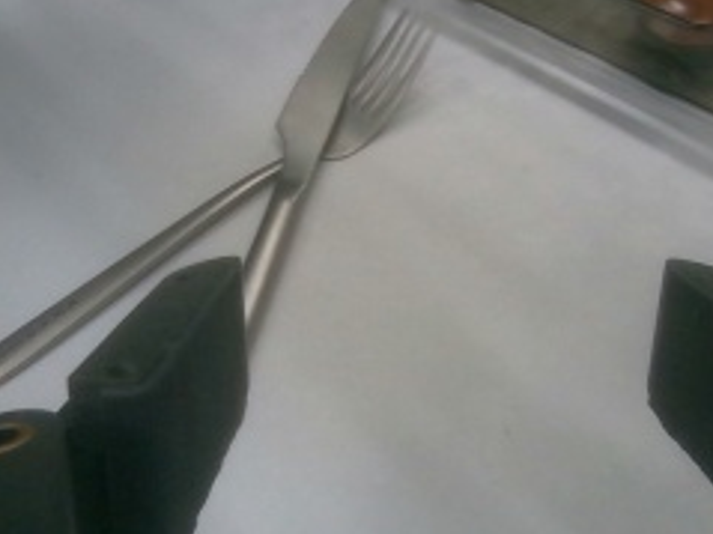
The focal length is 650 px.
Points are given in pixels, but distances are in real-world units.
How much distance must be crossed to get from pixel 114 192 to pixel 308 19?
0.370 ft

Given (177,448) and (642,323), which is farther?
(642,323)

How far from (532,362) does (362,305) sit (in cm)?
5.4

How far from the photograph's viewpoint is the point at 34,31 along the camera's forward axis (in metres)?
0.309

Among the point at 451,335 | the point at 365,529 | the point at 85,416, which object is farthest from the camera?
the point at 451,335

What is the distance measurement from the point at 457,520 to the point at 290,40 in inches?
8.06

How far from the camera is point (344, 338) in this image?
0.198m

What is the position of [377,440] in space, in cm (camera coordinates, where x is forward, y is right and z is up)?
(18.0, 0.6, -4.8)

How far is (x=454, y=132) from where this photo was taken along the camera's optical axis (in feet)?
0.773

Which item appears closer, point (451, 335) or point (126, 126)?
point (451, 335)

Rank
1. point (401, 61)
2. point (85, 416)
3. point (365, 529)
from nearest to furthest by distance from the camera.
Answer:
point (85, 416)
point (365, 529)
point (401, 61)

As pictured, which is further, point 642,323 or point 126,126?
point 126,126

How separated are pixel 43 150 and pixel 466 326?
185 millimetres

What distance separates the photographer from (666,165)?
213 mm

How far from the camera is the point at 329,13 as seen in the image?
11.21 inches

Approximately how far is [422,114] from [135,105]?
11.9cm

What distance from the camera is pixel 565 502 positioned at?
0.164 metres

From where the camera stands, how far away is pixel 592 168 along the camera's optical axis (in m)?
0.217

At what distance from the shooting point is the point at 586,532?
0.159 m

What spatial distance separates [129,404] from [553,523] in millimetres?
130

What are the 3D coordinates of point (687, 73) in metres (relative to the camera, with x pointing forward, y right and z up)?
(0.214, 0.113, 0.066)

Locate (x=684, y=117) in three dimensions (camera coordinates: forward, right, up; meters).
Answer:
(0.222, 0.116, 0.053)

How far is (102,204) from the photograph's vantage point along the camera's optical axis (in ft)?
0.799
